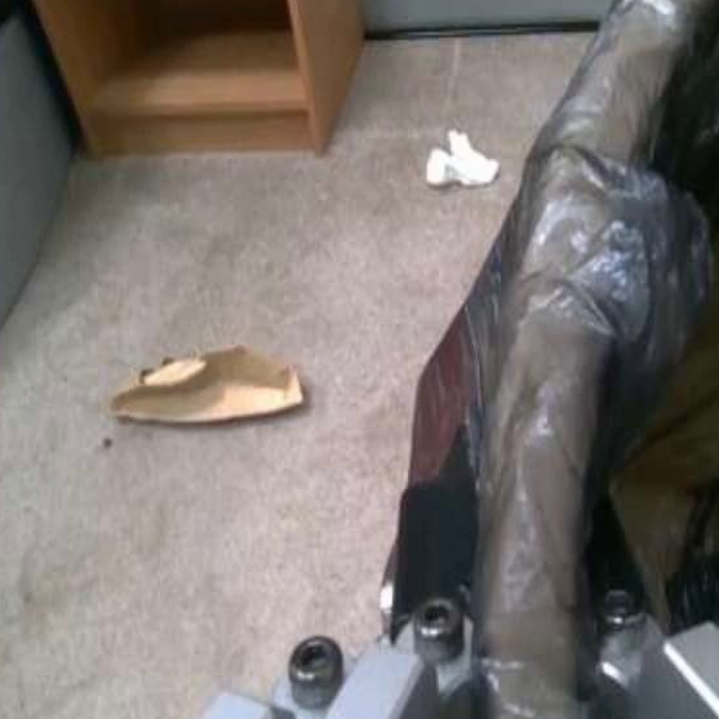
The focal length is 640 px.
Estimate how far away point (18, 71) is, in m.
0.90
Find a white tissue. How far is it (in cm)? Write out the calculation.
Pixel: (462, 164)
Edges: (427, 159), (495, 159)
Size in pixels = 495 − 427 = 68 px
Physical size ≈ 10.2 cm
Distance from the camera = focal length × physical size ÷ size in pixels = 640 × 10.2 ÷ 68 = 96.0 cm
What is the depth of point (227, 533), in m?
0.67
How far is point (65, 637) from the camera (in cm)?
62.1
